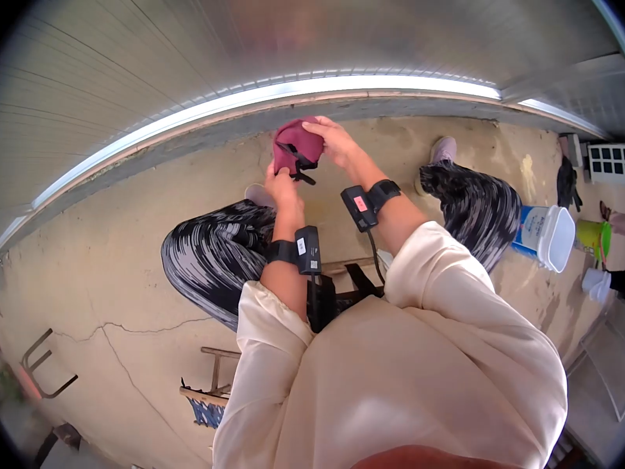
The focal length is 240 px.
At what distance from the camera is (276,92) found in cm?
46.6

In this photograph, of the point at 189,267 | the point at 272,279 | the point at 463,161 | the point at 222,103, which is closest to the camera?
the point at 189,267

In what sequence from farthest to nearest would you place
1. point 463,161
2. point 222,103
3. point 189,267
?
point 463,161 → point 222,103 → point 189,267

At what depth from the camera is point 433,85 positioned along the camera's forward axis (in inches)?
18.62

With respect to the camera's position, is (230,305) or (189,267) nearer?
(189,267)

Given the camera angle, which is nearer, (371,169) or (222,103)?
(371,169)

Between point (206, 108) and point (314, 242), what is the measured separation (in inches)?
15.82

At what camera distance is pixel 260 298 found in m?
0.323

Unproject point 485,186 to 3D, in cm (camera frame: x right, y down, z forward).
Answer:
(32.9, -9.4, 36.7)

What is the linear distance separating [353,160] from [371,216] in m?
0.111

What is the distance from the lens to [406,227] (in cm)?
32.8

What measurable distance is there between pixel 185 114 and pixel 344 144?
378 mm

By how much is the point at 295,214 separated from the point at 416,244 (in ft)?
0.657

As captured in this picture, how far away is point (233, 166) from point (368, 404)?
2.376 ft

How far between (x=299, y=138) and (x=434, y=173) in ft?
1.379

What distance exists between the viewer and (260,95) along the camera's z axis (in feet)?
1.525

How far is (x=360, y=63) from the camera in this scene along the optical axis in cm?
65.1

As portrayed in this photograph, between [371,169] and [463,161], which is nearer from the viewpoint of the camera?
[371,169]

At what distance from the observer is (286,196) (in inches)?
16.18

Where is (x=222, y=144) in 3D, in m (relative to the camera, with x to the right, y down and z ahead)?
(-0.290, -0.290, 0.699)

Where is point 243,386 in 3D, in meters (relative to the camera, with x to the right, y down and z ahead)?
(-0.080, 0.173, 0.226)

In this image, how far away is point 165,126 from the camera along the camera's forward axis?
0.451m

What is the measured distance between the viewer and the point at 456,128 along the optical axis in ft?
2.385
